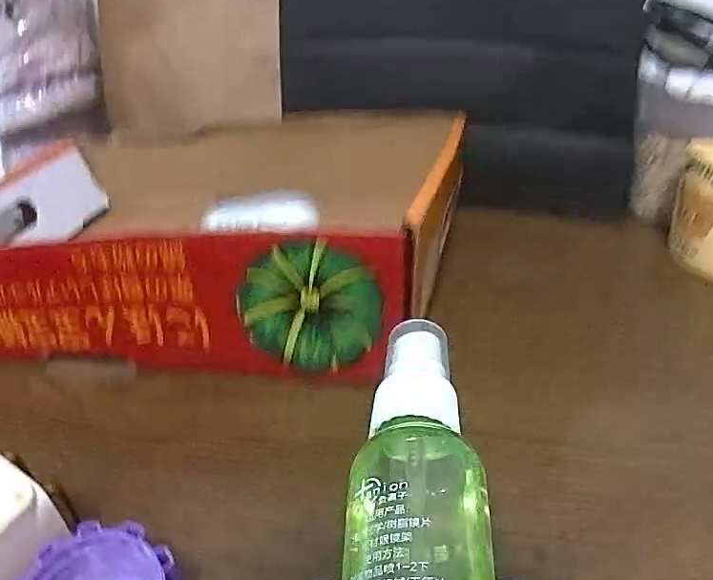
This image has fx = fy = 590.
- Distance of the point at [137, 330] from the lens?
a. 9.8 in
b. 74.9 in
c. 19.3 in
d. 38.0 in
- a
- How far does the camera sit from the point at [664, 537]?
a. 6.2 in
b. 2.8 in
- a
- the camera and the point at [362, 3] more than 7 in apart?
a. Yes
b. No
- a
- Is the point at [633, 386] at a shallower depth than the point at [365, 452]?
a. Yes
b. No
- b
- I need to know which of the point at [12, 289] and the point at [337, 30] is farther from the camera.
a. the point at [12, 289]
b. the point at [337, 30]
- b
